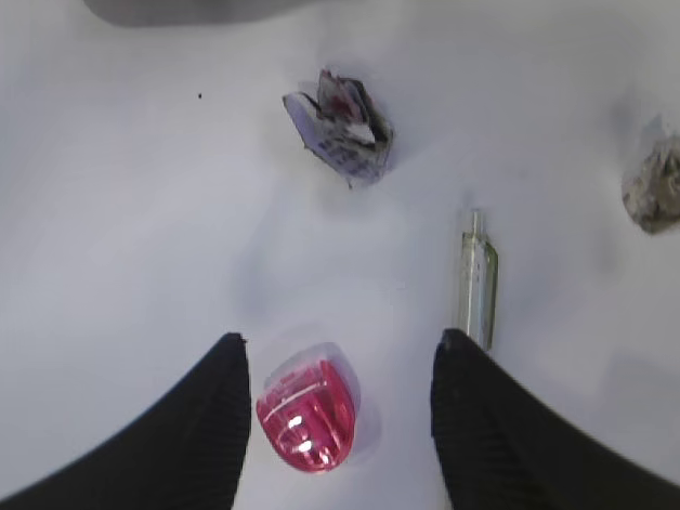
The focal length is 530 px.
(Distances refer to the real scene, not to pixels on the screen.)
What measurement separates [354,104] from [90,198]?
13.5 cm

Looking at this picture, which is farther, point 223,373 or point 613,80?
point 613,80

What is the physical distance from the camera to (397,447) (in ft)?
0.786

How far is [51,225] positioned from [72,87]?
0.066 metres

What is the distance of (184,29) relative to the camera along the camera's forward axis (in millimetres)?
246

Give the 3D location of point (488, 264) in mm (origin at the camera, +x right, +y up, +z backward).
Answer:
(64, -4, -227)

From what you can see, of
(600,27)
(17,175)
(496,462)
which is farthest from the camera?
(17,175)

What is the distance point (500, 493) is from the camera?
79 mm

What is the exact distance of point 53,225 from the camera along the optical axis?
0.254m

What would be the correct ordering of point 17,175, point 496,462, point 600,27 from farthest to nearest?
point 17,175
point 600,27
point 496,462

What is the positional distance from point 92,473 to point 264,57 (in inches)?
8.27

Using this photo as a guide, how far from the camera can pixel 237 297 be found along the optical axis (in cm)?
24.5

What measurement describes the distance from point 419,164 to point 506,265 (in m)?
0.059

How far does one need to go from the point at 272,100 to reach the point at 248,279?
8.3cm

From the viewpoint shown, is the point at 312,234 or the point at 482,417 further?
the point at 312,234

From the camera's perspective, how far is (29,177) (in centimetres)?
25.4

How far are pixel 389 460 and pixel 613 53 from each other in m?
0.204

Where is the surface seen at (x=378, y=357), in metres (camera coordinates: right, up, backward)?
(0.017, -0.046, -0.240)

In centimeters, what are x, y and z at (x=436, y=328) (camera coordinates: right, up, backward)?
(4.3, -3.3, -23.7)

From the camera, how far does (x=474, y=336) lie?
0.746 ft

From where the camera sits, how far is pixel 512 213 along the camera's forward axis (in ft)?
0.768

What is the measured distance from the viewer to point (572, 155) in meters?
0.232
